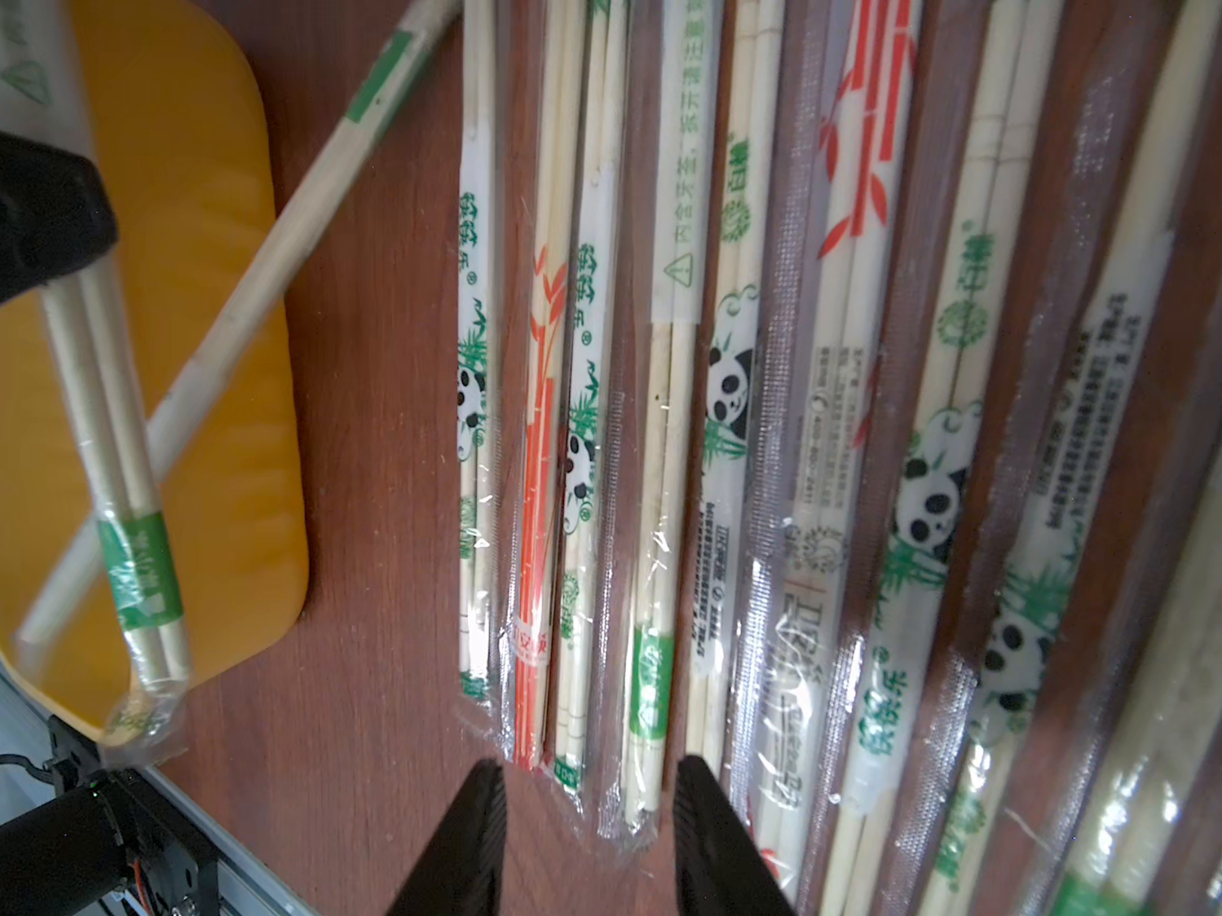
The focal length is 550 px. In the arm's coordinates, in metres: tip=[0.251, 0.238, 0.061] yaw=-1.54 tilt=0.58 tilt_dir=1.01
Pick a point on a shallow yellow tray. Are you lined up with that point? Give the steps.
Shallow yellow tray: at (172, 86)
Spot straight below the gripper: (695, 678)
Gap right in the picture: about -0.146 m
Gap up in the picture: about 0.144 m
Picture right, in the arm's axes = (cos(yaw), sin(yaw)) = (cos(-1.54), sin(-1.54)) = (0.031, -1.000)
Picture up, in the arm's axes = (-sin(yaw), cos(yaw)) = (1.000, 0.031)
Move = gap right * picture right + gap up * picture up = -0.146 * (0.031, -1.000) + 0.144 * (1.000, 0.031) = (0.139, 0.150) m
Goal = tip + move = (0.251, 0.238) + (0.139, 0.150) = (0.390, 0.388) m
Length of the move = sqrt(0.139^2 + 0.150^2) = 0.205 m
Lined up (within 0.02 m)? 0.205 >= 0.02, so no
